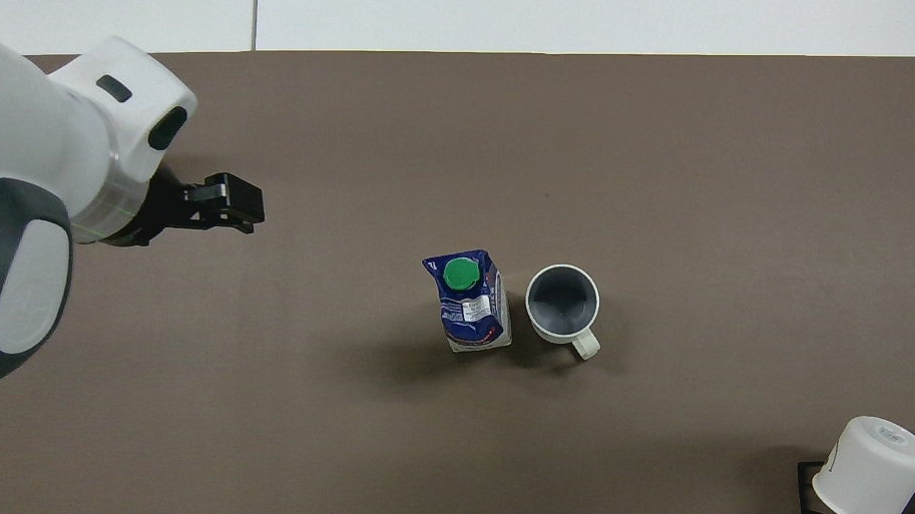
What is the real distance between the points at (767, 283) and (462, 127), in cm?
43.7
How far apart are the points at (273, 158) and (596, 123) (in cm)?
41.9
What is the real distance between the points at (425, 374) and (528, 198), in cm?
25.9
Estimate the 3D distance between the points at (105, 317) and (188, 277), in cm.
11.2
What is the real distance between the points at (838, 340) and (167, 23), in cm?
96.4
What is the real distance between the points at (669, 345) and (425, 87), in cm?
45.7
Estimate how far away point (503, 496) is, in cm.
83.9
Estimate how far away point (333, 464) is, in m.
0.844
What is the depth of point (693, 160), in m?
0.883
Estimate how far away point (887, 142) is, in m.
0.883
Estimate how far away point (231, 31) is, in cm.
90.2
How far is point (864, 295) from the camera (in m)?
0.857
